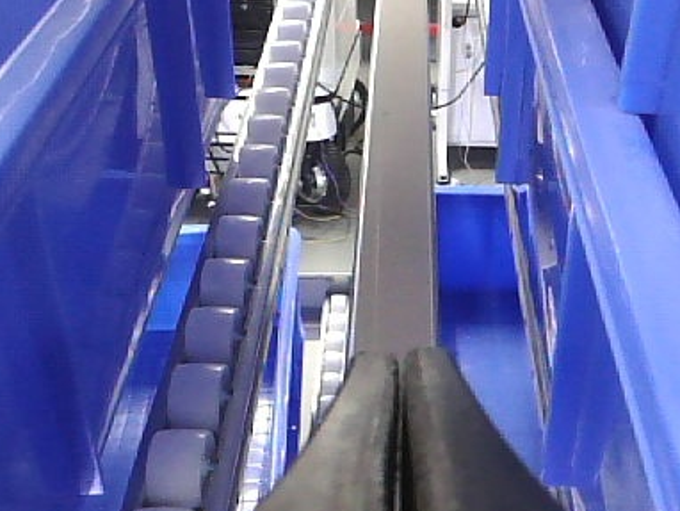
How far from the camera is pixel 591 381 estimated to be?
0.914 ft

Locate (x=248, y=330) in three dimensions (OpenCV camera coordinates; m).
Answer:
(-0.044, 0.036, 0.431)

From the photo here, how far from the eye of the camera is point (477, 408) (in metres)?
0.101

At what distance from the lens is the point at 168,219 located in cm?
45.7

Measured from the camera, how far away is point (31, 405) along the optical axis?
0.892ft

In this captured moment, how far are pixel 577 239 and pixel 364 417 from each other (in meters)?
0.159

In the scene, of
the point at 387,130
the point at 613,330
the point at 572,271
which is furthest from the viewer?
the point at 387,130

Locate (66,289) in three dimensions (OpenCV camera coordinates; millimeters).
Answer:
(-88, 11, 293)

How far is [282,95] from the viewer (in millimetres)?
602

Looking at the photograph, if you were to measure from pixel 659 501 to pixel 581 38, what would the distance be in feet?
0.505

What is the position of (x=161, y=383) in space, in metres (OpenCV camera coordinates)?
(-0.079, 0.057, 0.404)

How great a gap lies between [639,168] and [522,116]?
0.959ft

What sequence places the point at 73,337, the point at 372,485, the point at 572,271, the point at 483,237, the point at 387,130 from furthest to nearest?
the point at 483,237
the point at 387,130
the point at 73,337
the point at 572,271
the point at 372,485

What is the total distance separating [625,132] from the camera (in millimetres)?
210

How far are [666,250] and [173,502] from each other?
0.787 feet

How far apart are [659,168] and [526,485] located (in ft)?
0.433

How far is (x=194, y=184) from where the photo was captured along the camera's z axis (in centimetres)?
48.8

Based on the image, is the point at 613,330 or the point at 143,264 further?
the point at 143,264

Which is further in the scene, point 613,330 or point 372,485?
point 613,330

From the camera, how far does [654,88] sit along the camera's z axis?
0.211 meters

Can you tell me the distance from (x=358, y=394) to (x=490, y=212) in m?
1.063

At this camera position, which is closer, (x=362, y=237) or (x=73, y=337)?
(x=73, y=337)

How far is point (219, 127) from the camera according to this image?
608 mm
